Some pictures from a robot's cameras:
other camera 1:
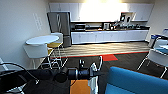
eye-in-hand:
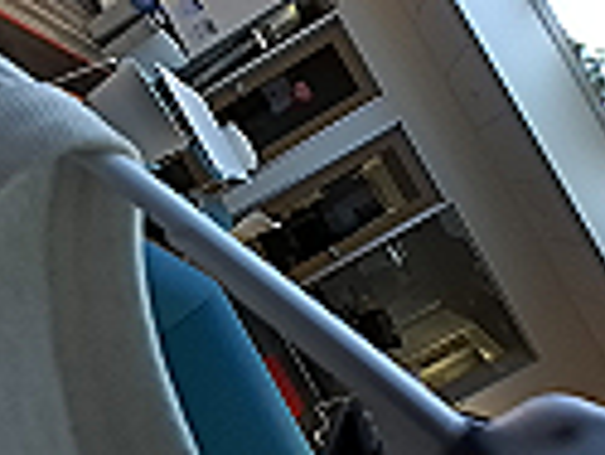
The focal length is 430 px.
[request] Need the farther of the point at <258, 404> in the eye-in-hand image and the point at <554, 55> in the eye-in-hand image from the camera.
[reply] That would be the point at <554, 55> in the eye-in-hand image.
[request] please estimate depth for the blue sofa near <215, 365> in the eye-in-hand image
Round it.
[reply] It's 1.4 meters away.
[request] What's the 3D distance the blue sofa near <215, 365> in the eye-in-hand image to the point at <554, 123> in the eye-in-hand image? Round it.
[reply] About 3.2 meters.
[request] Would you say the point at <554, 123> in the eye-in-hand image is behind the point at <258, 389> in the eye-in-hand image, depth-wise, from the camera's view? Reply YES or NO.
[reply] YES
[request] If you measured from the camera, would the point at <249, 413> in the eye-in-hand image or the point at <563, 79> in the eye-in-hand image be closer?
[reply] Pretty sure it's the point at <249, 413> in the eye-in-hand image.
